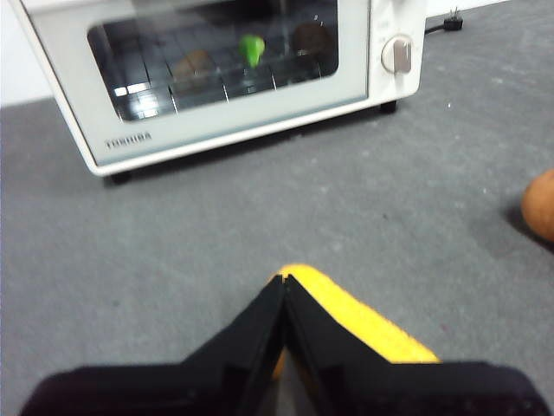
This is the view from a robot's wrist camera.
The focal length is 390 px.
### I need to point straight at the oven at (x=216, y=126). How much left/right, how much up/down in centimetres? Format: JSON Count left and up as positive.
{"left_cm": 6.9, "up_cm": 1.0}

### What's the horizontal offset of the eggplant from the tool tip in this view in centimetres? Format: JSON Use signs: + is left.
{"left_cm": 3.0}

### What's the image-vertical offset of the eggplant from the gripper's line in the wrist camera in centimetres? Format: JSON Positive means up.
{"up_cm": 8.3}

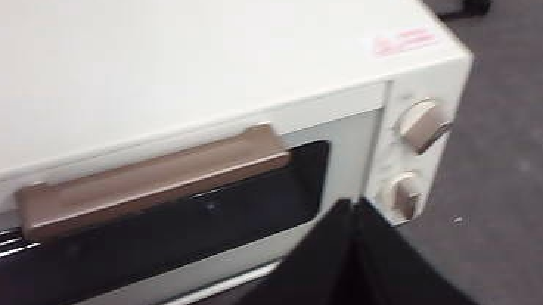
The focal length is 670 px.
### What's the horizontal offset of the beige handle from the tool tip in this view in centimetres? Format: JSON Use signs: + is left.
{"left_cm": 10.3}

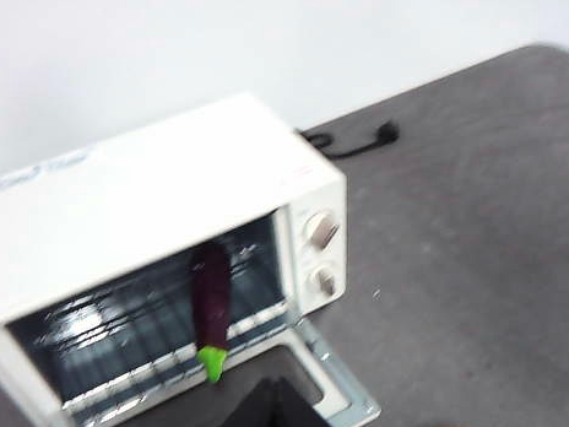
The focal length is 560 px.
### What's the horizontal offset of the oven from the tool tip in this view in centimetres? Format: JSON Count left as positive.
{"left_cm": 13.1}

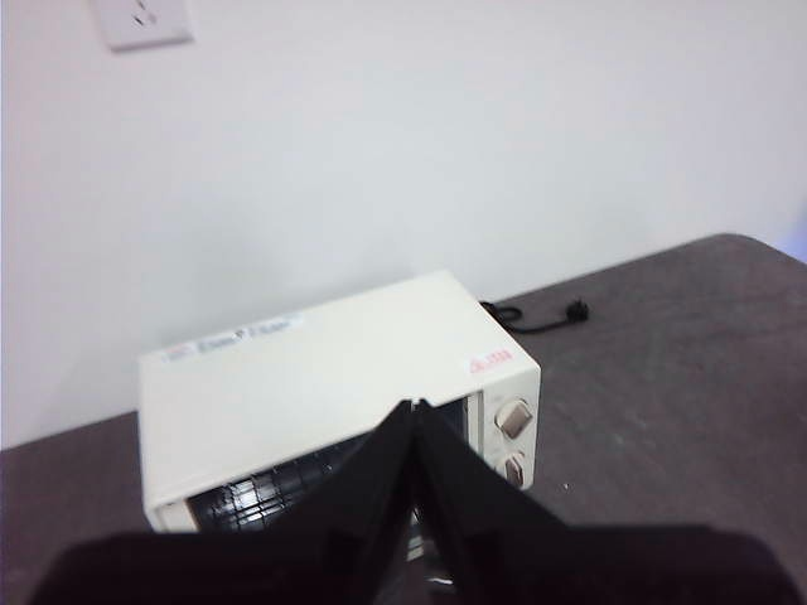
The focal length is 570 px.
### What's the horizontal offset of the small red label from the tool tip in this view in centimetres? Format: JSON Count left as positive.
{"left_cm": -7.1}

